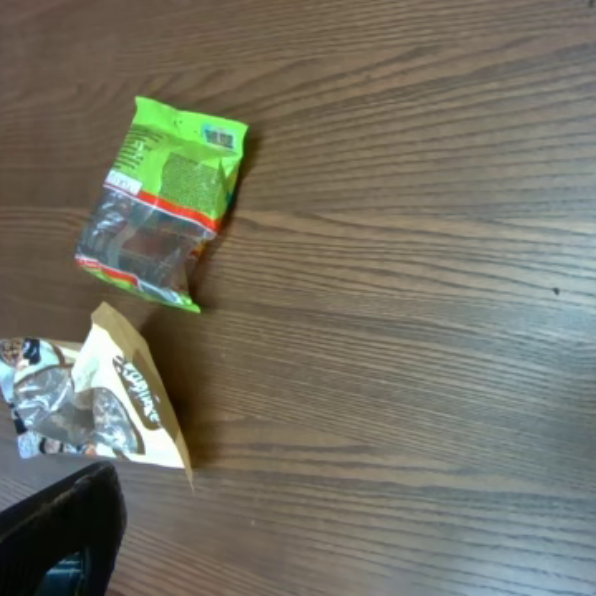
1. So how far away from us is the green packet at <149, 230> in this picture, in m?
around 0.436 m
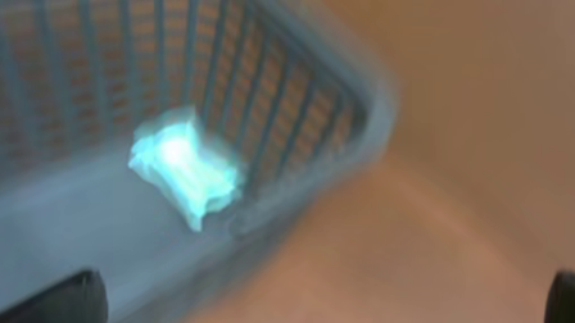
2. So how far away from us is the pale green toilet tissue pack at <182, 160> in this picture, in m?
around 0.515 m
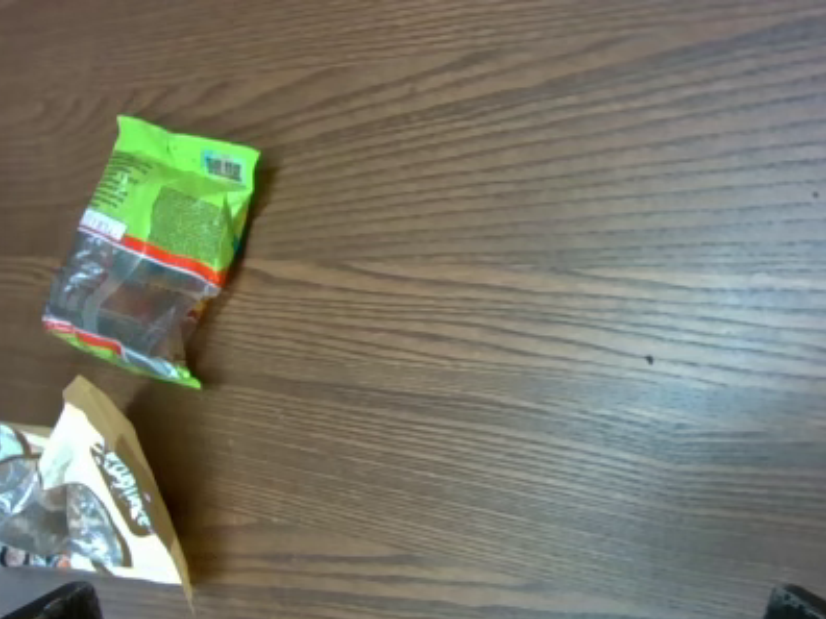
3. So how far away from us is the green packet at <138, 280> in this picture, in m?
around 0.434 m
